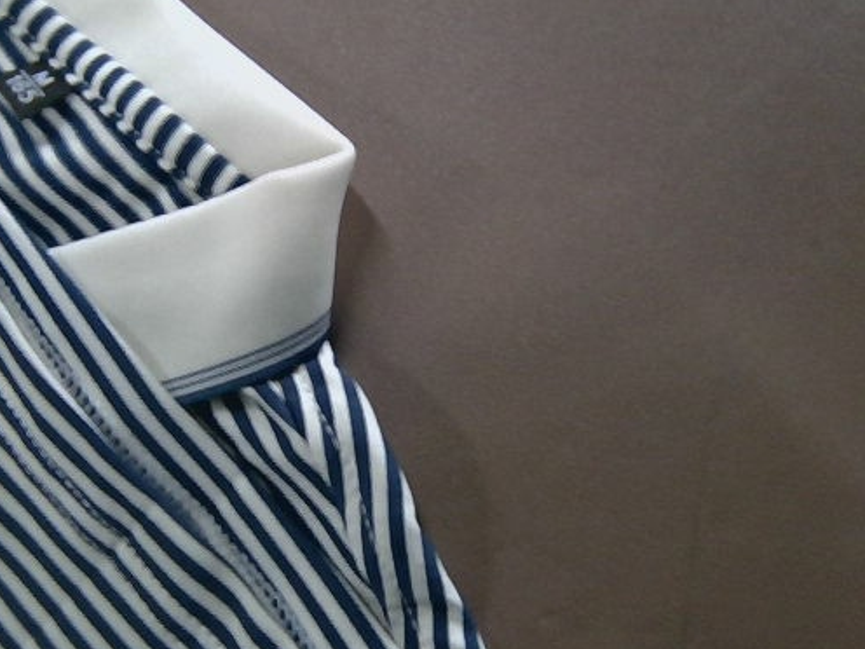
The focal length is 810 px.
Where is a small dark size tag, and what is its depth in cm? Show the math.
Pixel: (35, 86)
Opposite edges: (6, 100), (59, 73)
Apparent size = sqrt((59 - 6)^2 + (100 - 73)^2) = 59 px
Actual size: about 1.4 cm
Depth = focal length * actual size / apparent size = 810 * 1.4 / 59 = 19.2 cm
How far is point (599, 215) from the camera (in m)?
0.169
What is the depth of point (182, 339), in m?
0.170
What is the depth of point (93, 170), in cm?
18.1
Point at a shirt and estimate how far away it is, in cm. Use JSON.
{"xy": [115, 532], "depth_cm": 17.1}
